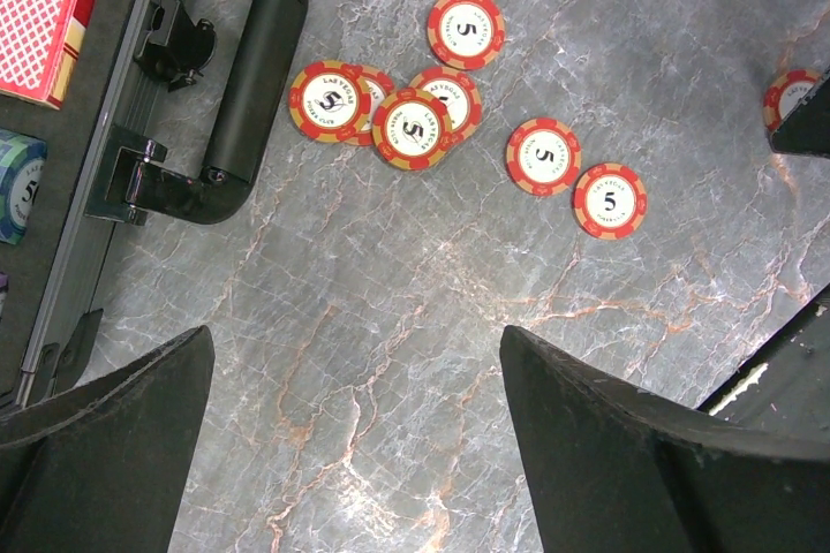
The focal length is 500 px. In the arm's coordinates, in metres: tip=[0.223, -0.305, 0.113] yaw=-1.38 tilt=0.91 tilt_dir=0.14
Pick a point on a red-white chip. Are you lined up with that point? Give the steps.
Red-white chip: at (543, 154)
Where the gripper would land, going straight down: (344, 320)
Offset right in the image ≈ 0.102 m
Offset up in the image ≈ 0.083 m
Image right, in the arm's axes = (cos(yaw), sin(yaw)) = (cos(-1.38), sin(-1.38)) = (0.190, -0.982)
Image up, in the arm's axes = (-sin(yaw), cos(yaw)) = (0.982, 0.190)
Move = offset right × image right + offset up × image up = 0.102 × (0.190, -0.982) + 0.083 × (0.982, 0.190) = (0.101, -0.084) m
Target = tip + move = (0.223, -0.305) + (0.101, -0.084) = (0.324, -0.389) m
Distance to move = √(0.101² + (-0.084)²) = 0.131 m
Lined up (within 0.02 m)? 0.131 ≥ 0.02, so no
